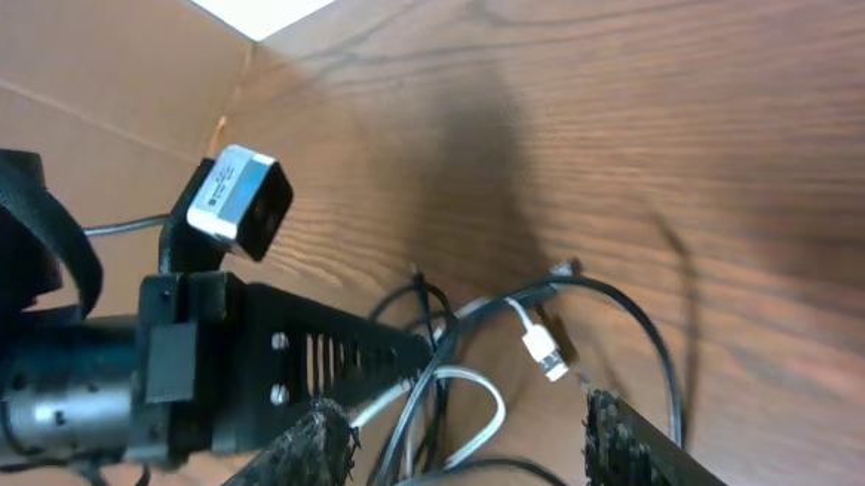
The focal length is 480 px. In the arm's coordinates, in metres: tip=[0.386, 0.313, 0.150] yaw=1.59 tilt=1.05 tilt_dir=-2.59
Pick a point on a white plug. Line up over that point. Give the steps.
White plug: at (546, 353)
Where the gripper would land: (701, 461)
Offset right in the picture ≈ -0.063 m
Offset up in the picture ≈ 0.053 m
Picture right, in the arm's axes = (cos(yaw), sin(yaw)) = (cos(1.59), sin(1.59)) = (-0.019, 1.000)
Picture up, in the arm's axes = (-sin(yaw), cos(yaw)) = (-1.000, -0.019)
Move = offset right × picture right + offset up × picture up = -0.063 × (-0.019, 1.000) + 0.053 × (-1.000, -0.019) = (-0.052, -0.064) m
New position = tip + move = (0.386, 0.313) + (-0.052, -0.064) = (0.334, 0.249) m
Distance to move = √((-0.052)² + (-0.064)²) = 0.082 m
Already lined up (within 0.02 m)? 0.082 ≥ 0.02, so no
